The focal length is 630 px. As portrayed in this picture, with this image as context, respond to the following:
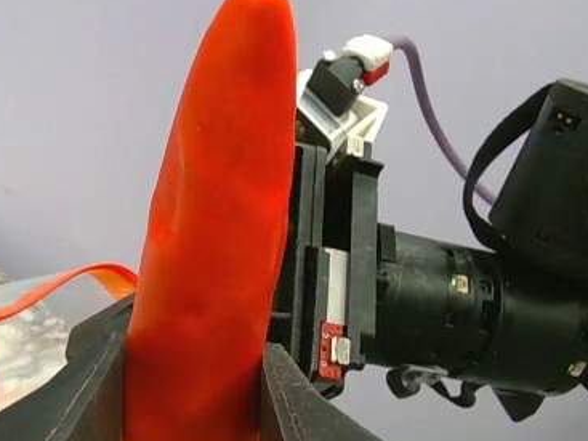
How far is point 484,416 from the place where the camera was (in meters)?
0.698

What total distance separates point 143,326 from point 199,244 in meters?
0.023

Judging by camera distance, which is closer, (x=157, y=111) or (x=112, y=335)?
(x=112, y=335)

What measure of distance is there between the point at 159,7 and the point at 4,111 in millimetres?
224

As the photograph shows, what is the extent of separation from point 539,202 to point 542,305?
0.042m

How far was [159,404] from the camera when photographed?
12.6 cm

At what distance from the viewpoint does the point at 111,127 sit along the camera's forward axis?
2.312 feet

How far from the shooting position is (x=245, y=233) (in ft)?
0.393

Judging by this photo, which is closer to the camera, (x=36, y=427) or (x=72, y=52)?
(x=36, y=427)

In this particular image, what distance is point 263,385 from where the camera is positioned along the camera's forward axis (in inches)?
4.63

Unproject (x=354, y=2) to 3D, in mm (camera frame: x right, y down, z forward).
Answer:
(57, -211, 645)

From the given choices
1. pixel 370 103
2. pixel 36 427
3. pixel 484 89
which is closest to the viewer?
pixel 36 427

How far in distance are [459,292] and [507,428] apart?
0.520 metres

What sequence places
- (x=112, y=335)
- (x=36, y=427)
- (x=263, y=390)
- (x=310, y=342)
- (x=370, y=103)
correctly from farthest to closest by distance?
1. (x=370, y=103)
2. (x=310, y=342)
3. (x=112, y=335)
4. (x=263, y=390)
5. (x=36, y=427)

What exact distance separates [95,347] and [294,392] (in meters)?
0.050

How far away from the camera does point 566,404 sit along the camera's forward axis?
68.3 cm

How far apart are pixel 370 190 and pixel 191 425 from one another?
0.138 metres

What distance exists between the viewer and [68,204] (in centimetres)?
72.4

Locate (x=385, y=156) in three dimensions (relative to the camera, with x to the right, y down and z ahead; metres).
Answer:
(0.090, -0.063, 0.660)

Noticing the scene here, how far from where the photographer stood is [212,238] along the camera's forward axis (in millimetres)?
119

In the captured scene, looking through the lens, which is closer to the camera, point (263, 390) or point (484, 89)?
point (263, 390)

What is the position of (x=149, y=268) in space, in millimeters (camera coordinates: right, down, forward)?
(-29, 10, 126)

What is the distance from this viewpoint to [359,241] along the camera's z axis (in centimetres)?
23.2
